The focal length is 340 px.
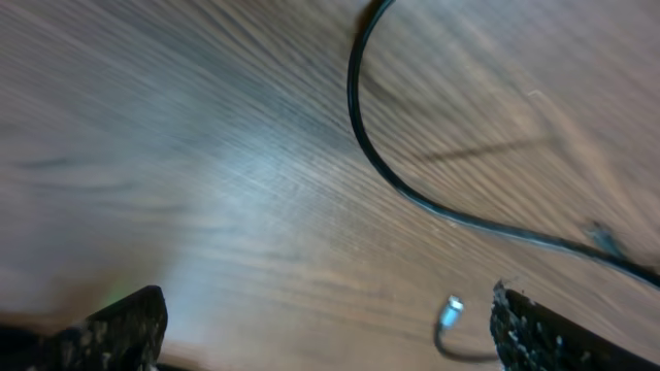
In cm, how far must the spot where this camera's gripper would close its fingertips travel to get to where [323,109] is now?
9.6

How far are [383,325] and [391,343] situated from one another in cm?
3.4

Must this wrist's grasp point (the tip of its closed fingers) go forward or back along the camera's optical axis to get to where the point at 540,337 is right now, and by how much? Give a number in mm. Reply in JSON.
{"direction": "back", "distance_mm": 23}

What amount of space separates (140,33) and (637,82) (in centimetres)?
22.3

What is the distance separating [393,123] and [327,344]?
0.221 m

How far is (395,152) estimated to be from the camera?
0.175 meters

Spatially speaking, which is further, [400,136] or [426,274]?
[426,274]

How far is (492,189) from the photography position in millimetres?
192

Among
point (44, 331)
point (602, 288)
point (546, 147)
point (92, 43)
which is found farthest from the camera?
point (44, 331)

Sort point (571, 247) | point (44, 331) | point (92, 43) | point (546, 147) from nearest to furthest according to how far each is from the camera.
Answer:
point (92, 43) → point (546, 147) → point (571, 247) → point (44, 331)

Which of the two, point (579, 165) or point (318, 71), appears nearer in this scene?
point (318, 71)

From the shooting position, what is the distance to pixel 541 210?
7.97 inches

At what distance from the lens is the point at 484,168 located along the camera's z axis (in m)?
0.182

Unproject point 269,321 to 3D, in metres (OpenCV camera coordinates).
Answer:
(-0.051, 0.110, 0.273)

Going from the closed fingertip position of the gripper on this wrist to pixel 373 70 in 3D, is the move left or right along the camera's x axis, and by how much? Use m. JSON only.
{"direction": "right", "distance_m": 0.020}

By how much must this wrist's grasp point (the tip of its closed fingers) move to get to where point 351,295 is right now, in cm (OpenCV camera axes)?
(1.6, 4.9, 15.8)

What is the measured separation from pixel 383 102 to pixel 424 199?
0.220 feet

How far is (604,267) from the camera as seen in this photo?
237 millimetres

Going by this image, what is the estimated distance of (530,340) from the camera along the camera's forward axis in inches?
2.99

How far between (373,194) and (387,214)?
0.019 metres

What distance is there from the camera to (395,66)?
5.82 inches

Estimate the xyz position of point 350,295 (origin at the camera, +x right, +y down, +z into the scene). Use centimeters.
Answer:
(1.4, 8.2, 25.3)

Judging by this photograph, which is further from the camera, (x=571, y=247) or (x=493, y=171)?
(x=571, y=247)

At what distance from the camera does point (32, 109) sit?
0.515 ft

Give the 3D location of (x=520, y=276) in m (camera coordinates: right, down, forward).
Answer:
(0.138, 0.066, 0.243)

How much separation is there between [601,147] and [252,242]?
206mm

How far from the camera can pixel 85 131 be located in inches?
6.49
